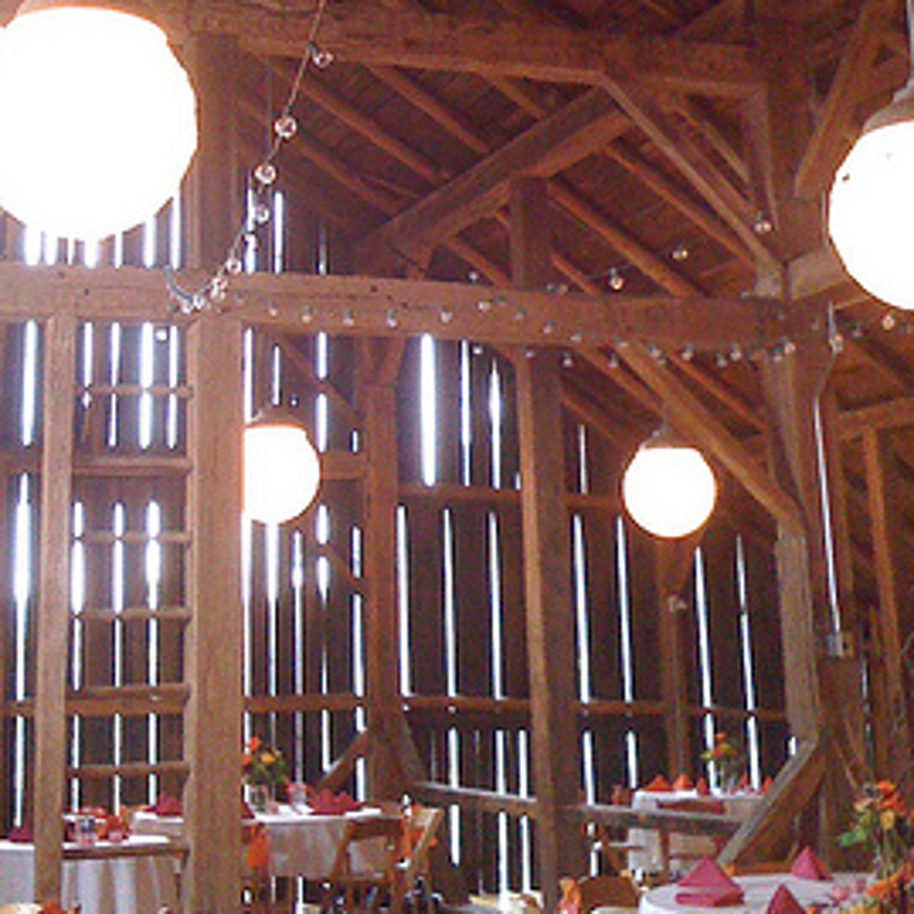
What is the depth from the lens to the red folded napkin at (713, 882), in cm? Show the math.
Edges: (676, 891), (743, 891)
True size across the view ≈ 23.1 cm
Size in pixels = 743 - 676 = 67 px
Focal length ≈ 1660 px
Depth = focal length × true size / size in pixels = 1660 × 23.1 / 67 = 572.3 cm
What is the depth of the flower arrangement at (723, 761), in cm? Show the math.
Edges: (722, 731), (722, 791)
True size across the view ≈ 38.2 cm
Size in pixels = 791 - 731 = 60 px
Depth = focal length × true size / size in pixels = 1660 × 38.2 / 60 = 1056.9 cm
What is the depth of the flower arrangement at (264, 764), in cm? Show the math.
Edges: (252, 736), (282, 798)
True size across the view ≈ 41.6 cm
Size in pixels = √((282 - 252)² + (798 - 736)²) = 69 px
Depth = focal length × true size / size in pixels = 1660 × 41.6 / 69 = 1000.8 cm
